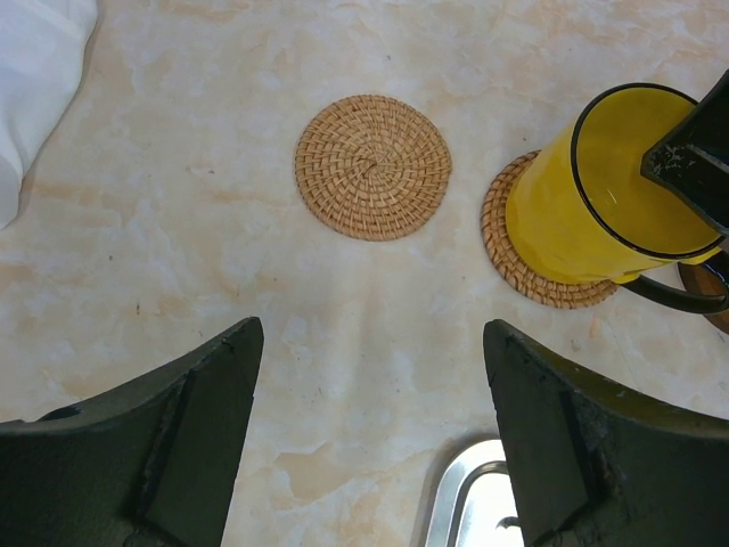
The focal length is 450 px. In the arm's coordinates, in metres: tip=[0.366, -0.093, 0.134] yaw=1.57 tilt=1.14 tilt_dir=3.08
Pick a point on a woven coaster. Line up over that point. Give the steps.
Woven coaster: at (373, 160)
Going straight down, the gripper lands at: (349, 359)
Gap right in the picture ≈ 0.013 m
Gap up in the picture ≈ 0.124 m
Picture right, in the arm's axes = (cos(yaw), sin(yaw)) = (cos(1.57), sin(1.57)) = (0.001, 1.000)
Picture up, in the arm's axes = (-sin(yaw), cos(yaw)) = (-1.000, 0.001)
Move = gap right * picture right + gap up * picture up = 0.013 * (0.001, 1.000) + 0.124 * (-1.000, 0.001) = (-0.124, 0.013) m
New position = tip + move = (0.366, -0.093) + (-0.124, 0.013) = (0.242, -0.080) m
Distance to move = sqrt((-0.124)^2 + 0.013^2) = 0.125 m
Lined up before moving (within 0.02 m)? 0.125 >= 0.02, so no
